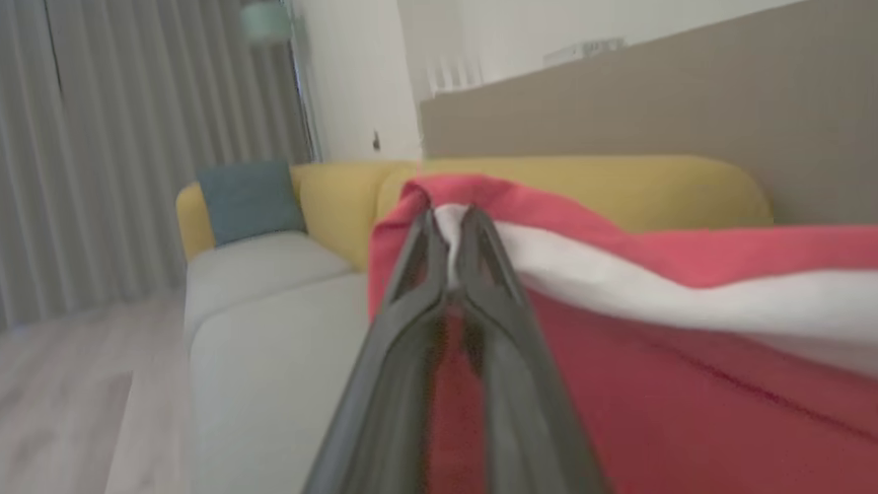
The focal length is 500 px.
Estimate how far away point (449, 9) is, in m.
2.028
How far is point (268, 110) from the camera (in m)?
3.621
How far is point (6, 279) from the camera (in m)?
2.876
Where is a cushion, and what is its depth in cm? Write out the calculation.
Location: (248, 194)
Endpoints: (207, 208), (293, 193)
Apparent span = sqrt((293 - 207)**2 + (208 - 193)**2) = 87 px
Actual span ~ 43.7 cm
Distance = focal length * actual span / apparent span = 500 * 43.7 / 87 = 251.1 cm
